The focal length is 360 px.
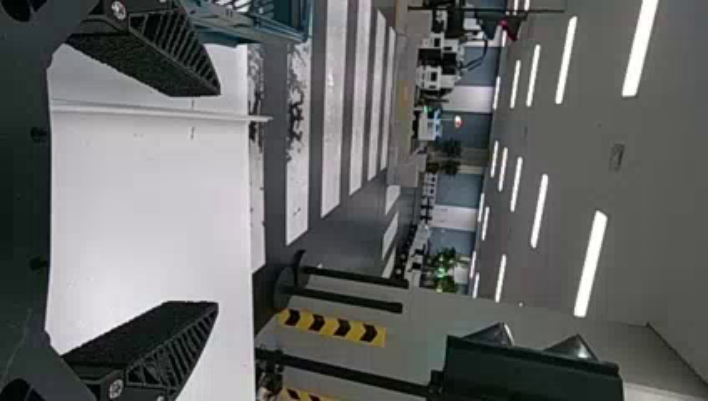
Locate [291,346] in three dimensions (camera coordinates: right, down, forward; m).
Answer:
(-0.463, 1.091, 2.662)

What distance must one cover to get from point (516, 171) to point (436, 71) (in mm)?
3035

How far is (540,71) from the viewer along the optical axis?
725.6 cm

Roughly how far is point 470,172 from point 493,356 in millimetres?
13297

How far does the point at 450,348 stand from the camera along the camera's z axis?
1671 millimetres

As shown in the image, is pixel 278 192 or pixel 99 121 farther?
pixel 278 192

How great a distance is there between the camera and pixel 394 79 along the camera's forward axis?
6.41 meters

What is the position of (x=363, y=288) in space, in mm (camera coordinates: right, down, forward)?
(78, 782, 3169)

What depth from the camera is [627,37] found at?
367.4cm

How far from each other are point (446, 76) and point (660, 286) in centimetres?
777.5

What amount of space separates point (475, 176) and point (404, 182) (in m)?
8.23

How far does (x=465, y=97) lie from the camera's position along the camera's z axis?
541.16 inches

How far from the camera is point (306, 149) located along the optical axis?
9.303 feet

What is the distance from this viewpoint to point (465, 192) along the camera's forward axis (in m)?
14.42

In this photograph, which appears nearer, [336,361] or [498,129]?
[336,361]

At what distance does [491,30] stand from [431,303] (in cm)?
495.3

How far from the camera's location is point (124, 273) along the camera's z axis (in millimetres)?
403

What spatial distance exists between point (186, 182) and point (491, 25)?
656.2cm

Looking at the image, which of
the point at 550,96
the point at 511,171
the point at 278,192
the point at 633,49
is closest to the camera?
the point at 278,192

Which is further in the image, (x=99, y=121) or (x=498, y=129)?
(x=498, y=129)

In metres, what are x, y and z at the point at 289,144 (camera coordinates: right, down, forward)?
(-0.451, -0.381, 2.538)

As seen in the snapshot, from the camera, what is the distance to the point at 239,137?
1.941 feet

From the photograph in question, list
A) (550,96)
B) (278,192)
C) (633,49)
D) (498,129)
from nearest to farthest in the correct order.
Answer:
(278,192), (633,49), (550,96), (498,129)
